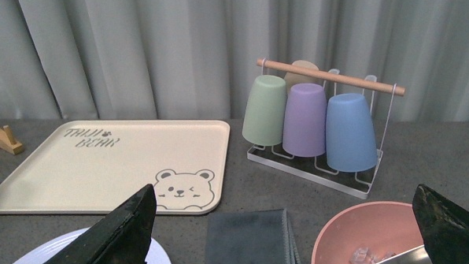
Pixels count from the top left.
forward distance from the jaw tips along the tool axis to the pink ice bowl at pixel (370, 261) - 6.4 inches
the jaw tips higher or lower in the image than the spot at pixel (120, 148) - lower
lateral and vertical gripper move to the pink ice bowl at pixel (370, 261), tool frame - right: 5.2 inches, down: 10.2 inches
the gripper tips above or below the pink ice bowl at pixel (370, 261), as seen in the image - above
